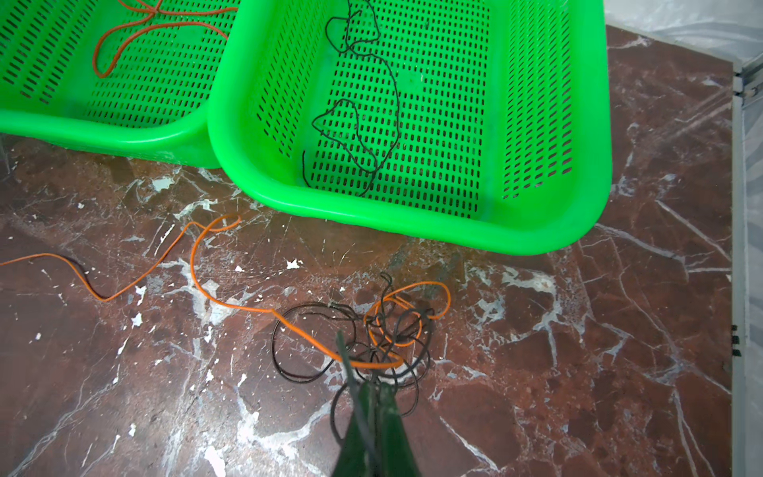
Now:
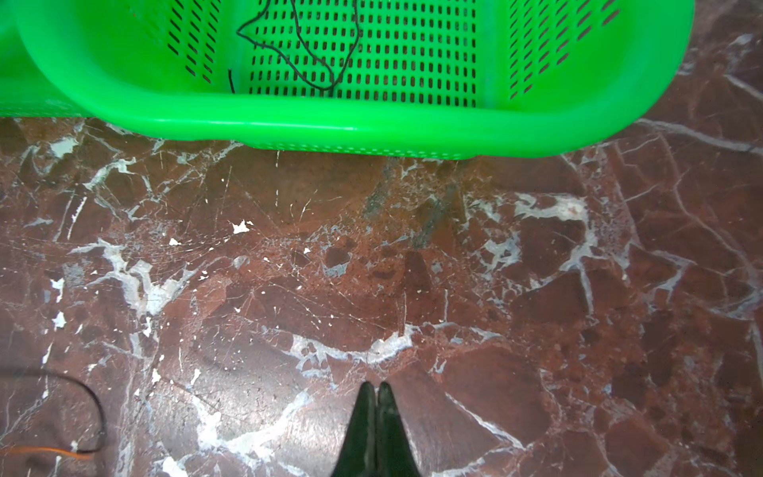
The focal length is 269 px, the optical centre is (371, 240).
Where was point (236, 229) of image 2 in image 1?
[289, 265]
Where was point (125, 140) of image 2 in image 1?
[211, 185]
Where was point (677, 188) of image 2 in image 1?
[621, 278]
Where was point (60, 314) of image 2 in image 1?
[138, 315]
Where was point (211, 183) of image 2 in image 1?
[274, 227]
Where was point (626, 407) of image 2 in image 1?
[579, 445]
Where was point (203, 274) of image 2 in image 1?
[259, 297]
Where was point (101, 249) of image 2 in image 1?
[180, 267]
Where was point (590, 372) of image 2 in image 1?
[552, 413]
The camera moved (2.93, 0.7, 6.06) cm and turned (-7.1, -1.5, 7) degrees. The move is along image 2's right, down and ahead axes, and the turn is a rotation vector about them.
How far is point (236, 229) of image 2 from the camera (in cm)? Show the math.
Same point in image 1: (289, 265)
Lens distortion: small
With the camera's turn undone = (289, 265) rotated by (7.1, 1.5, -7) degrees = (299, 241)
Disparity in x = 299 - 236 = 63 px
Pixels from centre = 299 - 371 = -72 px
Depth = (focal length * move right - pixels from centre * move ahead) / disparity = (269 * 2.93 - (-72) * 6.06) / 63 = (788.17 - (-436.32)) / 63 = 1224.49 / 63 = 19.4 cm
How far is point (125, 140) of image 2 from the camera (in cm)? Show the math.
Same point in image 1: (211, 185)
Lens distortion: small
With the camera's turn undone = (211, 185) rotated by (7.1, 1.5, -7) degrees = (208, 171)
Disparity in x = 208 - 125 = 83 px
Pixels from centre = 208 - 371 = -163 px
Depth = (focal length * move right - pixels from centre * move ahead) / disparity = (269 * 2.93 - (-163) * 6.06) / 83 = (788.17 - (-987.78)) / 83 = 1775.95 / 83 = 21.4 cm
